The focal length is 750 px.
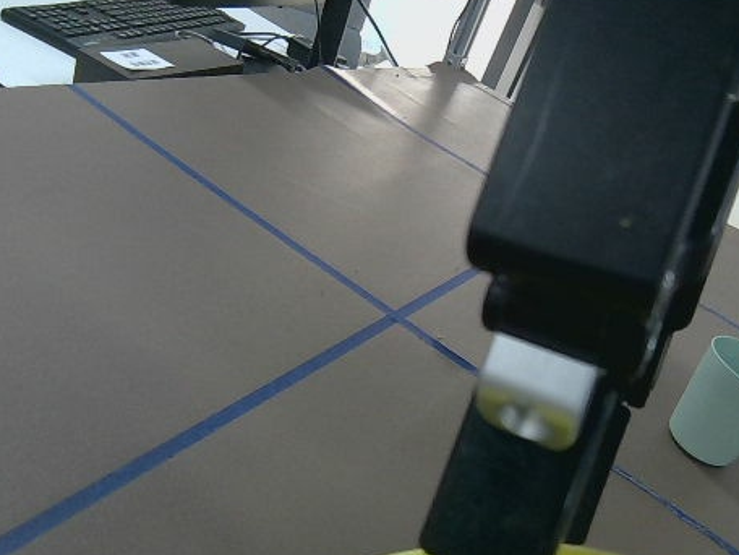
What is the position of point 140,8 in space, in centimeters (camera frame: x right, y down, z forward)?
(-36.5, -42.8, 125.6)

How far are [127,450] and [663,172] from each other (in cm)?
35.9

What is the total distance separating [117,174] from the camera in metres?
0.638

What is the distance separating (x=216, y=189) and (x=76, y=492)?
0.357 m

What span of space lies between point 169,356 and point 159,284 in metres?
0.075

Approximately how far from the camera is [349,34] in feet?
3.967

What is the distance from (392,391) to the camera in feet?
1.713

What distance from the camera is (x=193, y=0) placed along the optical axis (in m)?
0.976

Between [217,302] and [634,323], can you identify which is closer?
[634,323]

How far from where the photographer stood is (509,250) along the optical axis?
4.37 inches

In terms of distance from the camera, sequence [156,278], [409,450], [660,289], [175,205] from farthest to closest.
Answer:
[175,205], [156,278], [409,450], [660,289]

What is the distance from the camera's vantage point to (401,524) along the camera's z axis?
42.1 cm

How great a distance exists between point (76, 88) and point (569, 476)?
28.69 inches

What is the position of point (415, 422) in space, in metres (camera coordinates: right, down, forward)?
(0.031, 0.098, 0.502)

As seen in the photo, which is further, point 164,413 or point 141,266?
point 141,266

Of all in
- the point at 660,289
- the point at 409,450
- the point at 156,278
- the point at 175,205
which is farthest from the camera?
the point at 175,205

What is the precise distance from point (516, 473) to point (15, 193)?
0.531 metres

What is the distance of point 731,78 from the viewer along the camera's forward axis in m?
0.105

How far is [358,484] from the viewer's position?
0.437 m

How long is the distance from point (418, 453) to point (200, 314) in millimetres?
177

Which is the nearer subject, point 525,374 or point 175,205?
point 525,374

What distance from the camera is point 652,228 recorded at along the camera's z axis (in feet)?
0.341

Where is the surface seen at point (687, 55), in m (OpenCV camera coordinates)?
(0.045, -0.031, 0.104)
